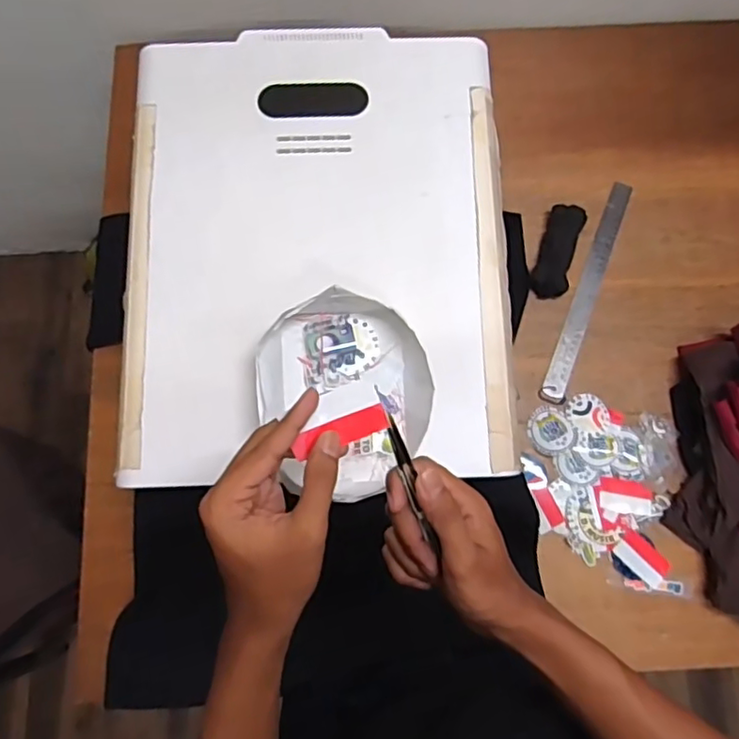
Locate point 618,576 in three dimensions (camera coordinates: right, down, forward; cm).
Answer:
(30.3, 25.3, 72.4)

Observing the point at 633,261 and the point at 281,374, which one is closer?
the point at 281,374

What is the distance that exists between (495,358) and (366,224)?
0.20 m

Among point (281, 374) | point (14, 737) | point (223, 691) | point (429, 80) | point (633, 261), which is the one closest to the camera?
point (223, 691)

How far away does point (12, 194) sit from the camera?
161.1 cm

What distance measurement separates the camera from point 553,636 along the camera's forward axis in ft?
1.31

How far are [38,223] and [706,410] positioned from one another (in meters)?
1.70

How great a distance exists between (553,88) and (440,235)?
15.47 inches

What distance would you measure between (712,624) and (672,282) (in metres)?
0.43

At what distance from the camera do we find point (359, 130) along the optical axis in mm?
661

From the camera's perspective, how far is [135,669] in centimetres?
68.0

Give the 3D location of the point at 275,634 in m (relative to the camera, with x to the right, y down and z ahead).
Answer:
(-0.057, 0.162, 0.364)

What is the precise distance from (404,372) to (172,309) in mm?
251

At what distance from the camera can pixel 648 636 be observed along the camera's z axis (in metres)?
0.71

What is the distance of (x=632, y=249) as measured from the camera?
0.81 meters

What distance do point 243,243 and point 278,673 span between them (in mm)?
429

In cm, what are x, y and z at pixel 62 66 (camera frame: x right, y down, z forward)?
(-77.4, -76.4, 149.8)

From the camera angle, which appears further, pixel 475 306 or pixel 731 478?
pixel 731 478

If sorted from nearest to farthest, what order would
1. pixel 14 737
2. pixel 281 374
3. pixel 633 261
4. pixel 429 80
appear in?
pixel 281 374
pixel 429 80
pixel 633 261
pixel 14 737

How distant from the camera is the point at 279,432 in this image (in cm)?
37.2

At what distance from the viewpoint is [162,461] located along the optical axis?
594 millimetres

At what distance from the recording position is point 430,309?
623mm

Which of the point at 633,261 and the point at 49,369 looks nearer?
the point at 633,261
